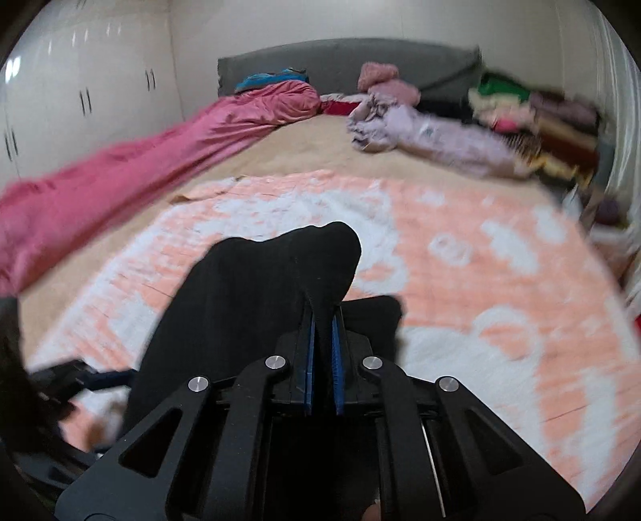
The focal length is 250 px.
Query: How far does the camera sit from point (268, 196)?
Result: 48.7 cm
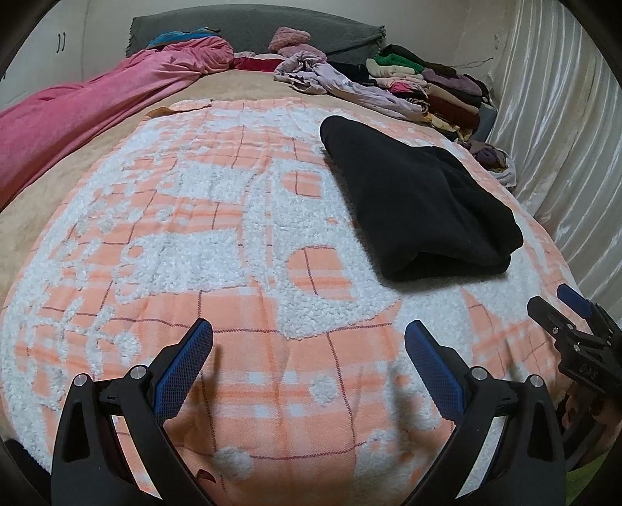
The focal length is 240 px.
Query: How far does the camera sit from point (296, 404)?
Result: 11.4 cm
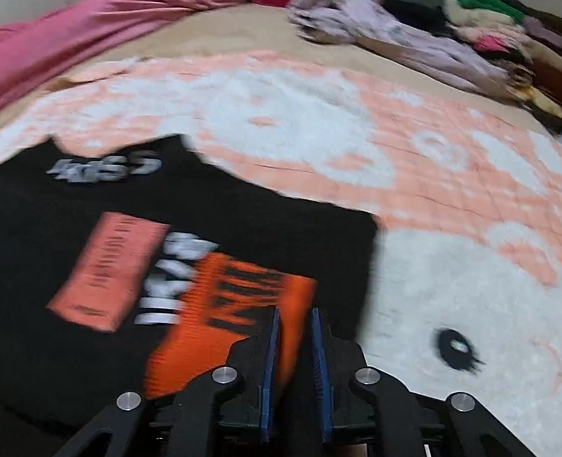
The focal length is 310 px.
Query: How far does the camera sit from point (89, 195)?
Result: 18.4 cm
